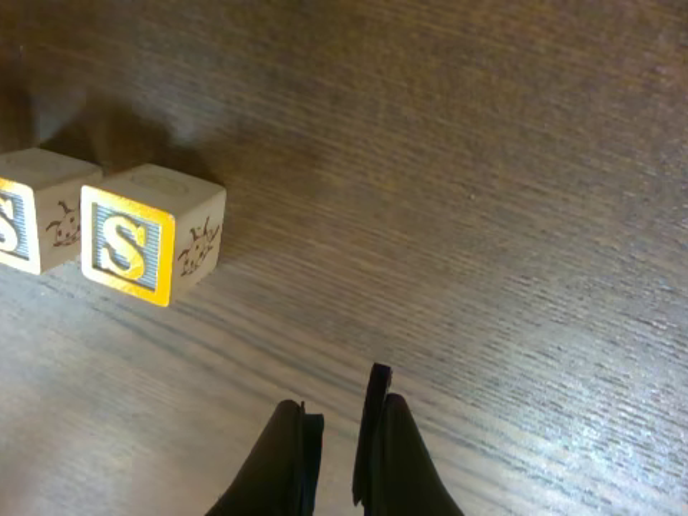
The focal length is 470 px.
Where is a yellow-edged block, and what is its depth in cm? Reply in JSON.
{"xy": [20, 185], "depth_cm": 13.6}
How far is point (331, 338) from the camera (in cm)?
16.2
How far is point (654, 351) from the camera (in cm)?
13.2
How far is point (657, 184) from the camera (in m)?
0.12
